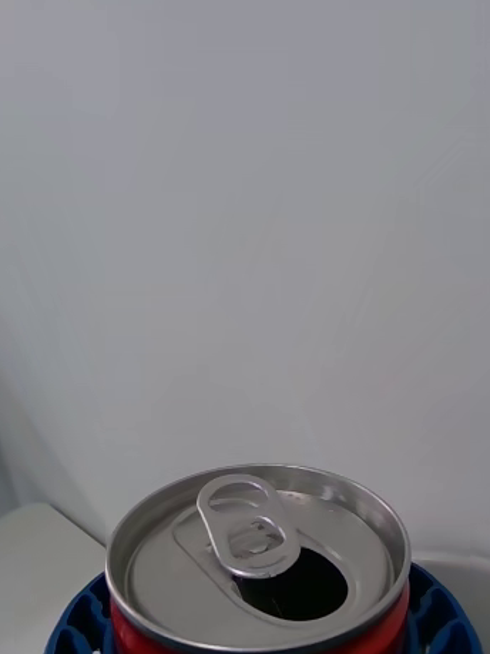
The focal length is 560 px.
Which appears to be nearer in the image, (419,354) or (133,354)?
(419,354)

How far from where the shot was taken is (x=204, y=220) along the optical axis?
10.60 inches

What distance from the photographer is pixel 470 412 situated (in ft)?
0.661

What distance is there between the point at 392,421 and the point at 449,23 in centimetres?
14.3

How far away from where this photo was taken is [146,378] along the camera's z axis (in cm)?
37.6

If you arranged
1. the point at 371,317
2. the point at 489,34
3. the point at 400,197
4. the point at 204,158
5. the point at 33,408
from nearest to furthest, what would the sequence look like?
1. the point at 489,34
2. the point at 400,197
3. the point at 371,317
4. the point at 204,158
5. the point at 33,408

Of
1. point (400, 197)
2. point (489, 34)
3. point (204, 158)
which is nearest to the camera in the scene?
point (489, 34)

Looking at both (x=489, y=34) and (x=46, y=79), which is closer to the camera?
(x=489, y=34)

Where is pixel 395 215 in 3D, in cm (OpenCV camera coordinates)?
(5.2, -3.8, 19.5)

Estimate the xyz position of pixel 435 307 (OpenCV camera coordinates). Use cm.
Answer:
(6.7, -0.7, 19.7)

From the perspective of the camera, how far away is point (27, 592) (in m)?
0.580

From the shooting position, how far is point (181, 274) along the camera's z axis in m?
0.300

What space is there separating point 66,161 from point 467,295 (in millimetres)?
250

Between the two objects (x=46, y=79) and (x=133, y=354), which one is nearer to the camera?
(x=46, y=79)

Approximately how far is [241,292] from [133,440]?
214 millimetres

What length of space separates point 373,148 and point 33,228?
0.288 m

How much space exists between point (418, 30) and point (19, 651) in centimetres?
58.5

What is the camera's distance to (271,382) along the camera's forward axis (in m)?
0.280

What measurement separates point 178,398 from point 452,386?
0.194 m

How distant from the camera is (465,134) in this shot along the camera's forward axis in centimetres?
16.9

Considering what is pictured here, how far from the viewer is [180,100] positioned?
24.9 centimetres

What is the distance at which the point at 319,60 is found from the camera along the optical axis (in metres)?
0.195

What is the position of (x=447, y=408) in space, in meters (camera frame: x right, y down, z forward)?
(0.077, 0.031, 0.208)
